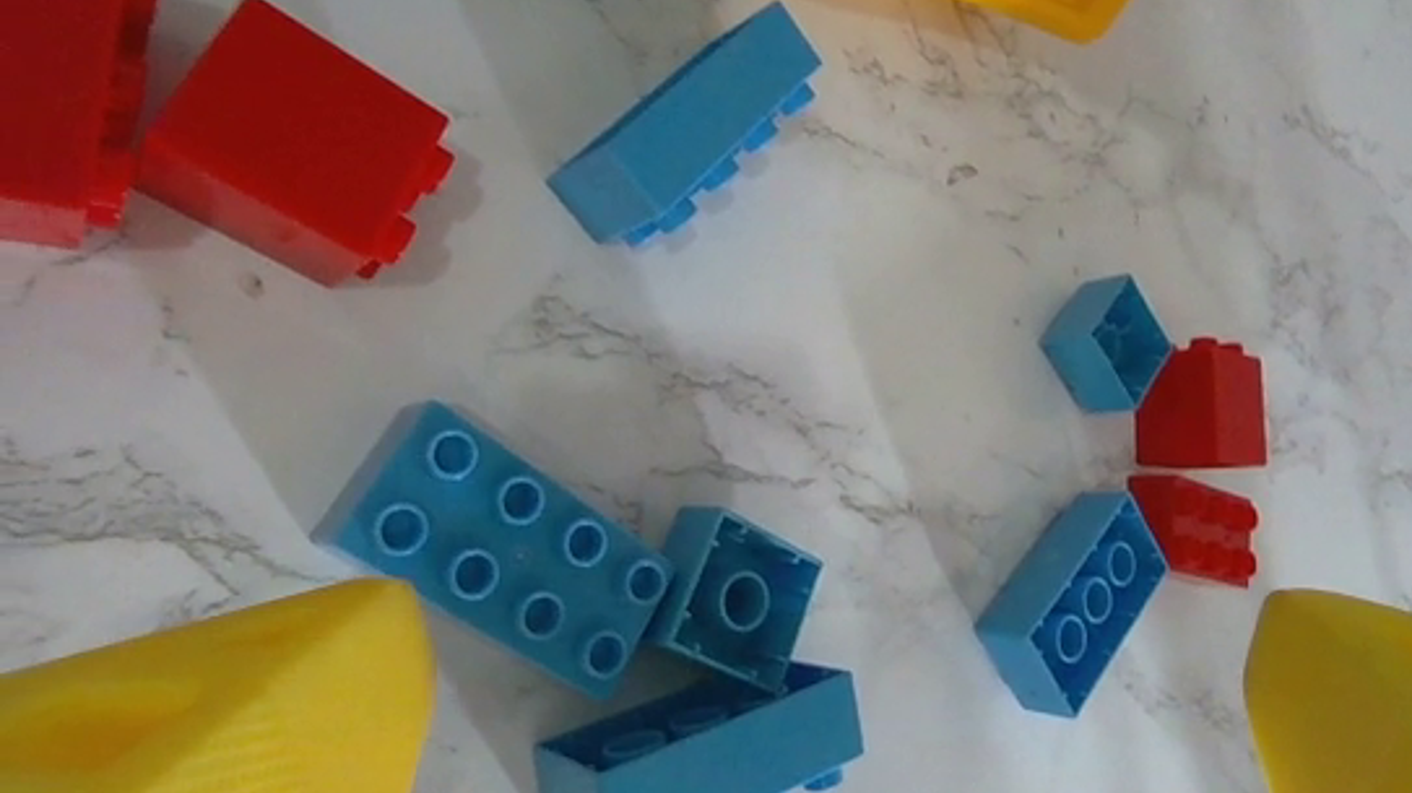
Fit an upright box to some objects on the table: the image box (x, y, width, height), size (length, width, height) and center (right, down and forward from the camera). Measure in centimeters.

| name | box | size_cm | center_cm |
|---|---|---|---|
| blue toy brick | [549, 3, 270, 241] | [6.3, 2.5, 3.2] | [-0.6, -6.2, 23.8] |
| blue toy brick | [647, 507, 175, 182] | [3.6, 3.1, 2.3] | [0.3, 4.5, 23.8] |

